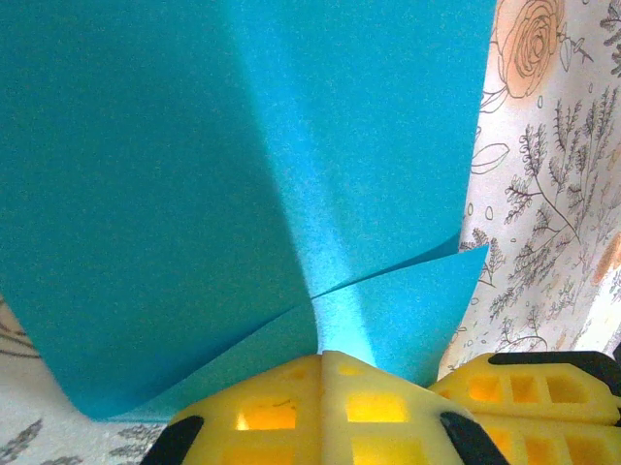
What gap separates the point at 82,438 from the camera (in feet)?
0.200

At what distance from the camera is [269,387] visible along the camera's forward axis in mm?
73

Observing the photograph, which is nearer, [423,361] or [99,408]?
[99,408]

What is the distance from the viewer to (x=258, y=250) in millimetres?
70

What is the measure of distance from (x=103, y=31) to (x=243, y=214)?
0.032m

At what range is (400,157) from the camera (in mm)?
84

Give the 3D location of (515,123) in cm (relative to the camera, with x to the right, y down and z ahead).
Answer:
(6.0, -3.2, 11.1)

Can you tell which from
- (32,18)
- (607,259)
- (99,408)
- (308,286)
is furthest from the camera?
(607,259)

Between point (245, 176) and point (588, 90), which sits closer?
point (245, 176)

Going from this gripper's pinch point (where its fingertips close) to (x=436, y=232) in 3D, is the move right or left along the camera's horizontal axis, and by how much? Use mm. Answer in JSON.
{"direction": "right", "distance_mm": 32}

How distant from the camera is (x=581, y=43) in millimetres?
118

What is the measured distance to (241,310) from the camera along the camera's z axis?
0.073 m

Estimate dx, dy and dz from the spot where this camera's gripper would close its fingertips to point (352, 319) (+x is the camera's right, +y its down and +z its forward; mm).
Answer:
(8, -13, 1)

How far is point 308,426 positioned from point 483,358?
10.1cm

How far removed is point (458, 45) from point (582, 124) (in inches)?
3.63

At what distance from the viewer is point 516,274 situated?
157 millimetres

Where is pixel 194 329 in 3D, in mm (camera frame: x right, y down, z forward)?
(-21, 17, 68)

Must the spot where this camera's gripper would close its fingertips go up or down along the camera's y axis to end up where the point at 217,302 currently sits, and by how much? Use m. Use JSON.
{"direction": "up", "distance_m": 0.022}

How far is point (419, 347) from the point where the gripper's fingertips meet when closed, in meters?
0.043

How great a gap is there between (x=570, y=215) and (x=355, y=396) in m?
0.155

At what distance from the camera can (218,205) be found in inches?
2.46

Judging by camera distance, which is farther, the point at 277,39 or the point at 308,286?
the point at 308,286

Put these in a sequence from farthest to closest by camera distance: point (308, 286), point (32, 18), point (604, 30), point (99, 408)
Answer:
1. point (604, 30)
2. point (308, 286)
3. point (99, 408)
4. point (32, 18)

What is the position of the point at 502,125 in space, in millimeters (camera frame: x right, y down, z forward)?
(53, -31, 106)

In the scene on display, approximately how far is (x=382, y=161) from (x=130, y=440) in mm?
72

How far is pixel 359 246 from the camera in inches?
3.41

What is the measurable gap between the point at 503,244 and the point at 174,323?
0.390 ft
